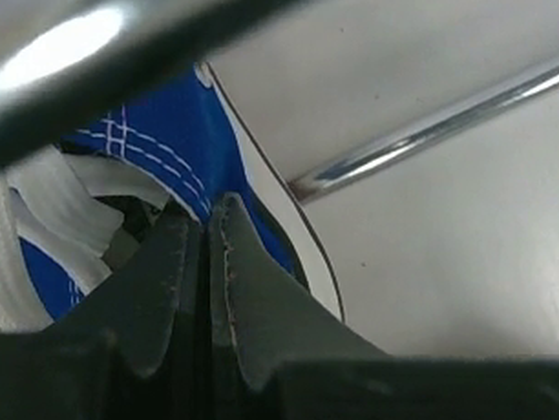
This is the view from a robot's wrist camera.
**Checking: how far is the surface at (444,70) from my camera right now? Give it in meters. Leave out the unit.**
0.216

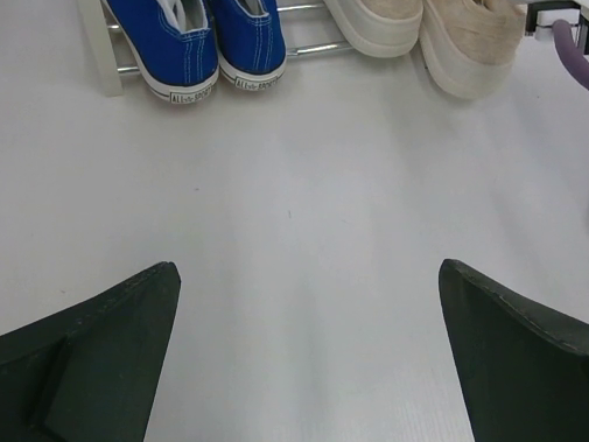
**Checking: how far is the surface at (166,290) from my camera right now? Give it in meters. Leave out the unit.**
0.138

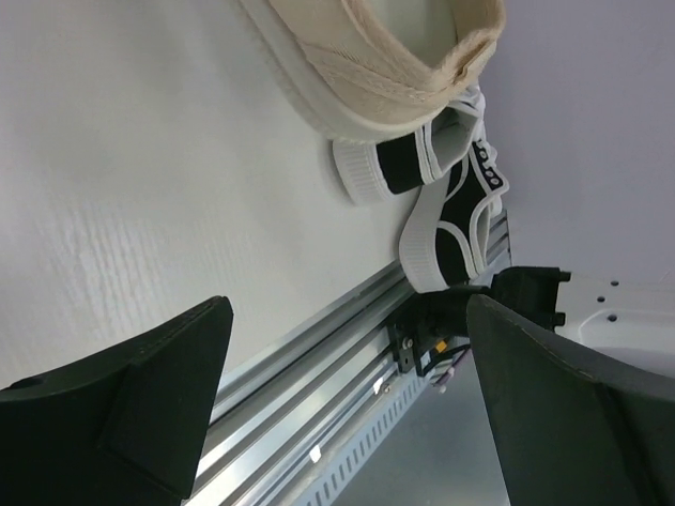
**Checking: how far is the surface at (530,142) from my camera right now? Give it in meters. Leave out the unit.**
0.670

